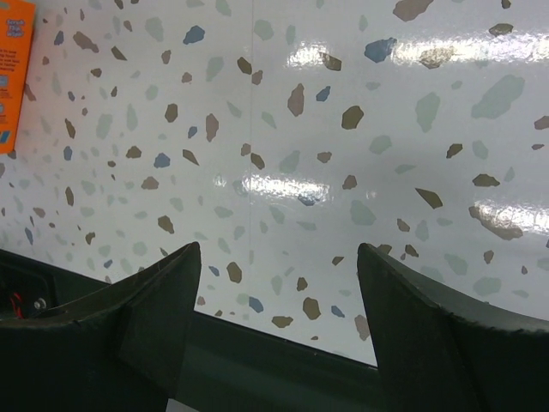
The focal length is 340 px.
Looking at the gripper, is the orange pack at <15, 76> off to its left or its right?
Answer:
left
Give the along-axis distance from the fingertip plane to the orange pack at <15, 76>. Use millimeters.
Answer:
219 mm
